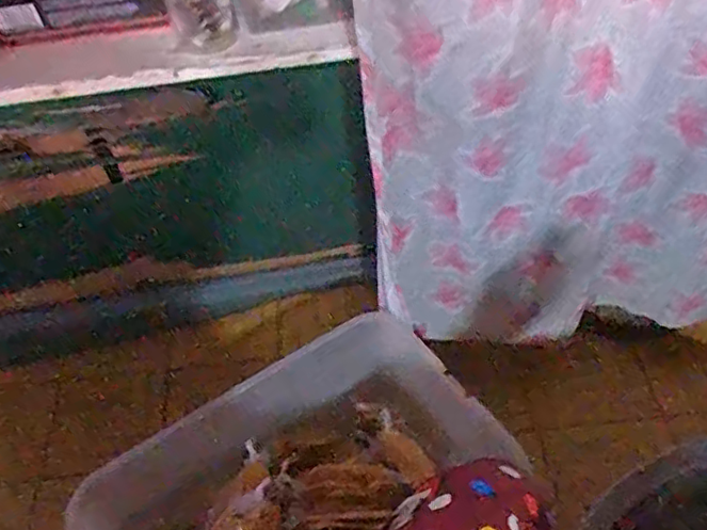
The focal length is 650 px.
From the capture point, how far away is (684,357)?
3.871 feet

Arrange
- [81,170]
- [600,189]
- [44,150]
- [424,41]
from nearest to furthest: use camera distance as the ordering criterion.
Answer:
[424,41]
[600,189]
[44,150]
[81,170]

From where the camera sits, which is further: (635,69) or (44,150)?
(44,150)

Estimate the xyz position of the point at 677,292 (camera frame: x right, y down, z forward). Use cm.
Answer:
(55.8, 4.8, 109.8)

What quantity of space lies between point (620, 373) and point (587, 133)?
1.884 feet

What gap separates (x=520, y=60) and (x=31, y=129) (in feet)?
2.118

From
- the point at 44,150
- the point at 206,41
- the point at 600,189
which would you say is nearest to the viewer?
the point at 206,41

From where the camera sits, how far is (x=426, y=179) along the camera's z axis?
2.829ft

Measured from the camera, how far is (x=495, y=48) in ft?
2.278

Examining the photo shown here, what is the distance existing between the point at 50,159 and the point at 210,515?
1.942 feet

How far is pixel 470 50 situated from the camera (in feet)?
2.280

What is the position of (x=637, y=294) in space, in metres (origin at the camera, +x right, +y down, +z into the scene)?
(0.498, 0.053, 1.120)

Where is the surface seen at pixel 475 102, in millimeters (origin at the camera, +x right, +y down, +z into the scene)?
(137, -181, 738)

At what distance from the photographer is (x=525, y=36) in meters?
0.703

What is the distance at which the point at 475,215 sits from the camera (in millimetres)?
902

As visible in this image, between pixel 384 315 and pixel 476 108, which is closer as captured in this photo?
pixel 476 108

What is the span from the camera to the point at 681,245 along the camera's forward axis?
1035mm

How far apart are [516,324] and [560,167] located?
340 mm

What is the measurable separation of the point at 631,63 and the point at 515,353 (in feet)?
1.853

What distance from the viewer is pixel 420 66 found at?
0.715 meters

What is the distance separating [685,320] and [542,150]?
52.6 cm

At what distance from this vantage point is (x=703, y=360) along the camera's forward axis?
1.176 meters
